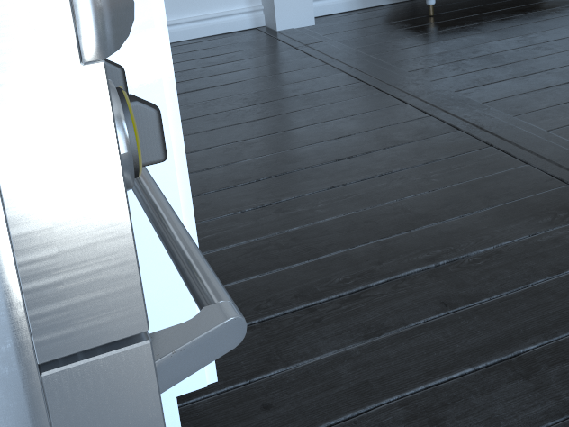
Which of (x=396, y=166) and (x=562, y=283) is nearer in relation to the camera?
(x=562, y=283)

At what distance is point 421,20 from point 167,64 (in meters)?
3.21

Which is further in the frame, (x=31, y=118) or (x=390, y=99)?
(x=390, y=99)

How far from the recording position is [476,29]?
3.78 metres

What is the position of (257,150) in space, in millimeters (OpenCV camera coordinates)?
(-87, -203, 2593)

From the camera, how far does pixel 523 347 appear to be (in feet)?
5.06

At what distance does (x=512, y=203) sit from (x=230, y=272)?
75 centimetres

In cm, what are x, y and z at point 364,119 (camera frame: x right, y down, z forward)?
(28, -33, 276)

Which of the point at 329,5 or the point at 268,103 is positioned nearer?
the point at 268,103

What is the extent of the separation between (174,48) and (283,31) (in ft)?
1.91

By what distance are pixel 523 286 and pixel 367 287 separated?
0.33m

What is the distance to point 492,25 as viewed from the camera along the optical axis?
3.82 meters

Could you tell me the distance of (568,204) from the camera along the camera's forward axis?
203 cm

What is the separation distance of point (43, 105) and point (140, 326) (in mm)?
123

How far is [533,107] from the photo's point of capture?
270 centimetres

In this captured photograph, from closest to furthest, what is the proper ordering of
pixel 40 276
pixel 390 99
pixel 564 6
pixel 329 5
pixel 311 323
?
pixel 40 276, pixel 311 323, pixel 390 99, pixel 564 6, pixel 329 5

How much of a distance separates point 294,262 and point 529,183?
721 millimetres

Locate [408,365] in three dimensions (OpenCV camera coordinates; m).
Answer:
(0.23, 0.28, 1.53)

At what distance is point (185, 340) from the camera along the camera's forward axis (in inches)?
17.8

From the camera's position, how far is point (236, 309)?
48cm

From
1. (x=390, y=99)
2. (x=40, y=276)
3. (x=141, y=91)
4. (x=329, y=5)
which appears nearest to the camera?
(x=40, y=276)

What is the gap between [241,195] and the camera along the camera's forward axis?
228 cm

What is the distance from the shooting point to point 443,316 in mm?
1657
